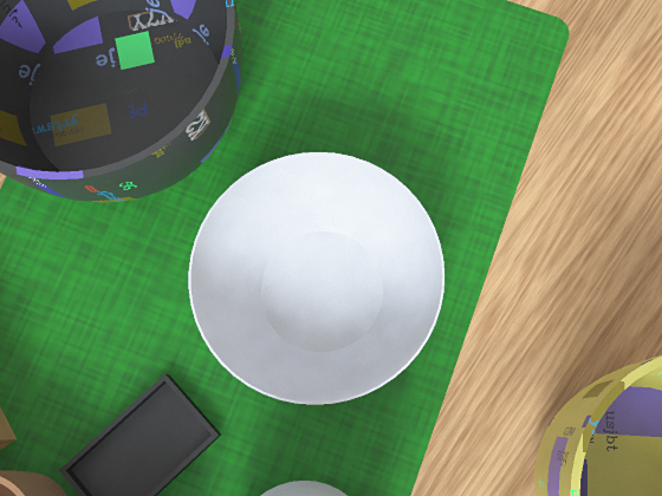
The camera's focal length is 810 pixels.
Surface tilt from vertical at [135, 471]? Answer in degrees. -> 90
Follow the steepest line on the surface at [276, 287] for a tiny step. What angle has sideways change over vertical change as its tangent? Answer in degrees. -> 90
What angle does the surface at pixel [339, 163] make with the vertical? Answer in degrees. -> 13
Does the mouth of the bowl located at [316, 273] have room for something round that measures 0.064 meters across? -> yes
